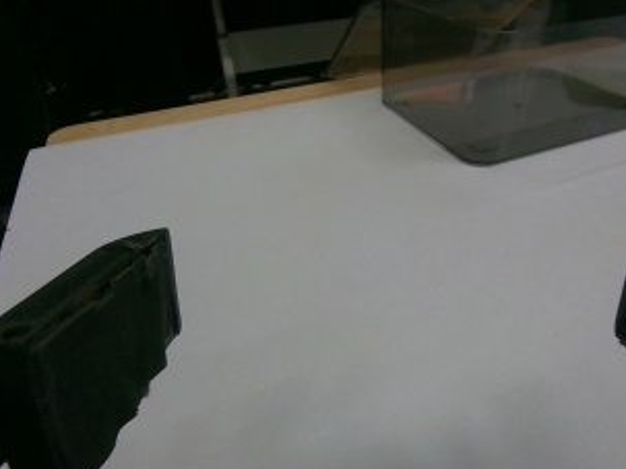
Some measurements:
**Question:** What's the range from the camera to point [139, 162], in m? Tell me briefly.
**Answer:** The camera sees point [139, 162] at a depth of 0.376 meters.

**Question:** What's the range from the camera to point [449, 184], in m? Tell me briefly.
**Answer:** The camera sees point [449, 184] at a depth of 0.317 meters.

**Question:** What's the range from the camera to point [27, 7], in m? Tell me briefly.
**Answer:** The camera sees point [27, 7] at a depth of 1.408 meters.

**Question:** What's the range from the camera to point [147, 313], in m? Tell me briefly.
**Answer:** The camera sees point [147, 313] at a depth of 0.077 meters.

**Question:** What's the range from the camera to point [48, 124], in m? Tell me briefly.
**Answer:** The camera sees point [48, 124] at a depth of 1.321 meters.

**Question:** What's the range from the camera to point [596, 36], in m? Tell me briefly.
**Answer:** The camera sees point [596, 36] at a depth of 0.299 meters.

